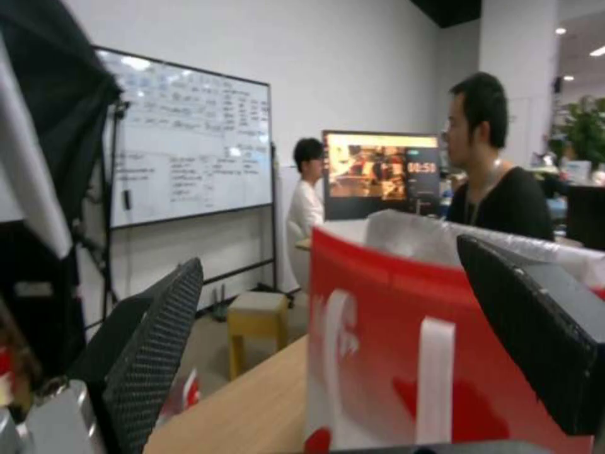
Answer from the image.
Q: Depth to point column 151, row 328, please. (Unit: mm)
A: It's about 84 millimetres away.
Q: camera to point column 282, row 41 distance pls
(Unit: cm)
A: Depth: 303 centimetres.
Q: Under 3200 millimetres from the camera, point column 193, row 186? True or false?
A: true
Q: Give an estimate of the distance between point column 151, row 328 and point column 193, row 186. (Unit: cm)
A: ~243 centimetres
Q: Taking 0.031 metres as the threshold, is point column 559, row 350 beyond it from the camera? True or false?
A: true
